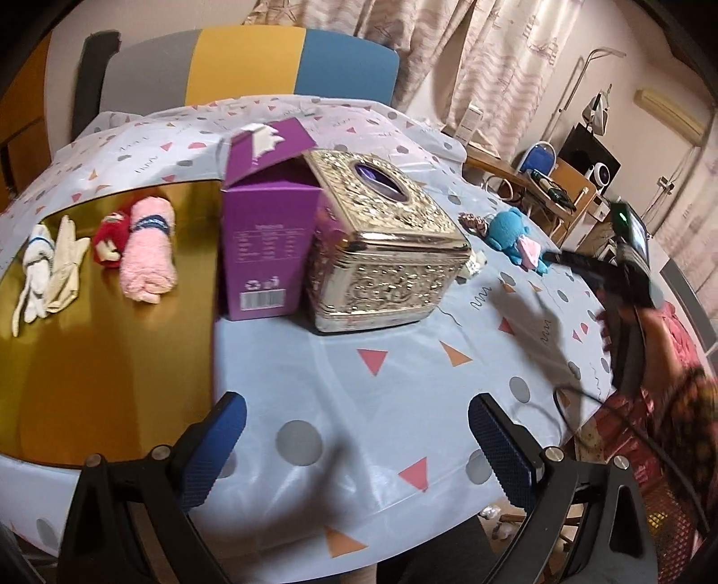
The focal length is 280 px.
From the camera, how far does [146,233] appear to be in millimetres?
181

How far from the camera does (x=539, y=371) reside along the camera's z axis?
0.908 feet

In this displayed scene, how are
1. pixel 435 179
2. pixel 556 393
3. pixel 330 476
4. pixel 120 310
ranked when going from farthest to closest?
1. pixel 435 179
2. pixel 556 393
3. pixel 120 310
4. pixel 330 476

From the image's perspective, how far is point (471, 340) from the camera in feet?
0.908

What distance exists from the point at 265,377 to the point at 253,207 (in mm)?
119

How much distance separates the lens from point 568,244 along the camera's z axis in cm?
175.0

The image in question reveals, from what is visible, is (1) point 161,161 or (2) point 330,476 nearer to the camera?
(2) point 330,476

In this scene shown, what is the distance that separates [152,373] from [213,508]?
0.107 m

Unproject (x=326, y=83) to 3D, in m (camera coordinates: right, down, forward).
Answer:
(-0.105, -0.813, 0.721)

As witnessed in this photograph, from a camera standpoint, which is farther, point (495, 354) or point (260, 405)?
point (495, 354)

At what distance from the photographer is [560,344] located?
0.326 metres

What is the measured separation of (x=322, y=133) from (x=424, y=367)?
59.1 cm

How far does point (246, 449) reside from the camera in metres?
0.154

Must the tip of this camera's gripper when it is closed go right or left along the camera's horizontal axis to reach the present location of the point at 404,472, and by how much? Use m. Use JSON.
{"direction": "right", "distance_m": 0.034}

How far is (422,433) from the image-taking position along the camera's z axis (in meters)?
0.196

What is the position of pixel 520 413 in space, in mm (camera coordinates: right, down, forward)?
(165, 100, 230)

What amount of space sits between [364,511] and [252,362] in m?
0.134

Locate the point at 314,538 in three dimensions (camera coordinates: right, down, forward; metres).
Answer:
(-0.026, 0.141, 0.130)

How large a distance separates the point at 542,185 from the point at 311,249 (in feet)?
5.994

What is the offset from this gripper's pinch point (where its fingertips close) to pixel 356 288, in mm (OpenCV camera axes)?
(0, -53, 64)

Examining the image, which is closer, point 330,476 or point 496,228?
point 330,476

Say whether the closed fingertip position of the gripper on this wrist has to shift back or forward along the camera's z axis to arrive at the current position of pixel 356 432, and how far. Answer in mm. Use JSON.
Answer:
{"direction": "forward", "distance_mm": 53}

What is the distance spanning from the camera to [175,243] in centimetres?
24.9

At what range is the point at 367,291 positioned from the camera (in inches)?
7.85

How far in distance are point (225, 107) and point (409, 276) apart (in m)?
0.895

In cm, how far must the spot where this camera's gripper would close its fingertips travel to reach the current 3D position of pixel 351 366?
9.0

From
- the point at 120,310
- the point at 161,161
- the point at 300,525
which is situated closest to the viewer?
the point at 300,525
